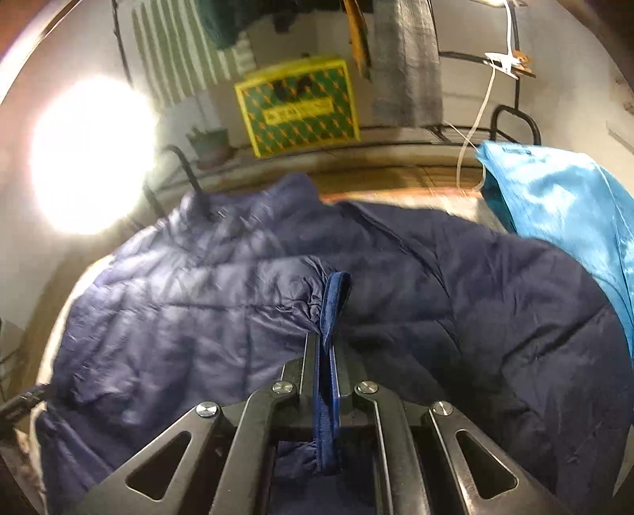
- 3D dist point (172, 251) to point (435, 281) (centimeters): 30.2
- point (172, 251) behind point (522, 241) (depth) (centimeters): 15.6
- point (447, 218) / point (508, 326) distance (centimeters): 10.4
